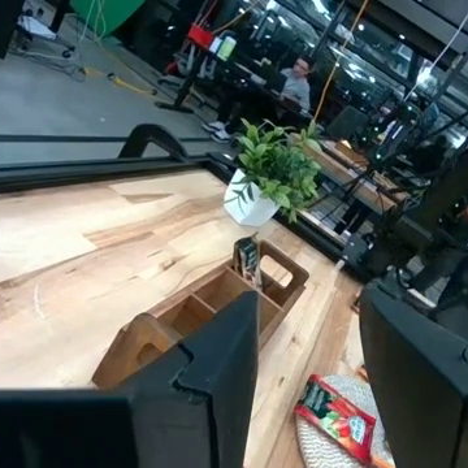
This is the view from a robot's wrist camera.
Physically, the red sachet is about 7.2 cm in length.
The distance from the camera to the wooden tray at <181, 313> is 33.9 cm.
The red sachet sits 37.1 cm from the camera.
